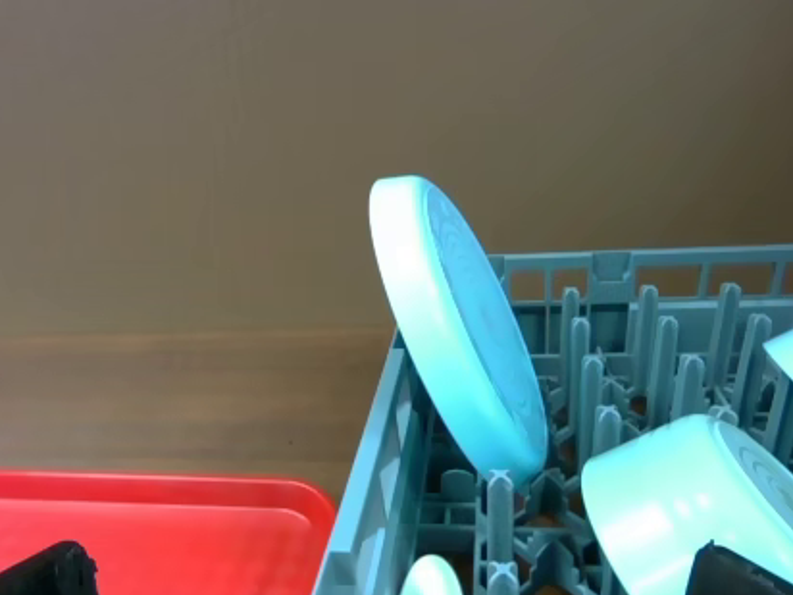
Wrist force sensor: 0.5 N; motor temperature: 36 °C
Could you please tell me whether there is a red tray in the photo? Yes, there is a red tray at the lower left.
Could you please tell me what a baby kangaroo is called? A joey
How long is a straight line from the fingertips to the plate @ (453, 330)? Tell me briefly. 17.8 cm in a straight line.
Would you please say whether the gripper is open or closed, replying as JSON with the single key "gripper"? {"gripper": "open"}
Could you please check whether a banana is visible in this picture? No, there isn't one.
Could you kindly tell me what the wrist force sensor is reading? The wrist force sensor is reading 0.5 N.
